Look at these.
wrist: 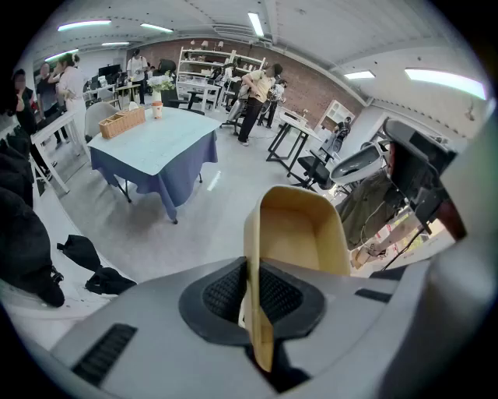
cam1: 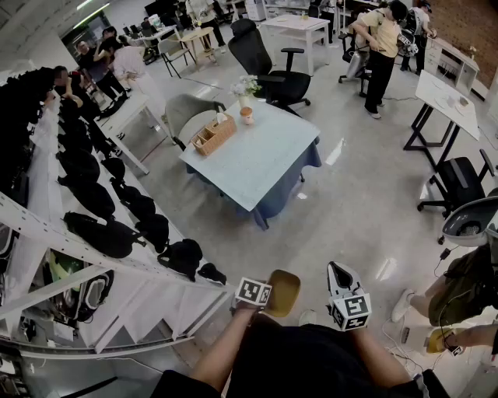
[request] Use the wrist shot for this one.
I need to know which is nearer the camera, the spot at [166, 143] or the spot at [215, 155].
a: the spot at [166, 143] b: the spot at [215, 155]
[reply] a
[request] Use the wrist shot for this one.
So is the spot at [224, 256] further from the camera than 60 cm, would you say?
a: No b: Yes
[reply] b
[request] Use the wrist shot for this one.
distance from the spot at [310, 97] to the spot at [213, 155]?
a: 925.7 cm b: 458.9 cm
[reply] b
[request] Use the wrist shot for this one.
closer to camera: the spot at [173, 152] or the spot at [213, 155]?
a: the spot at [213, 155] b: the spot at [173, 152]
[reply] b
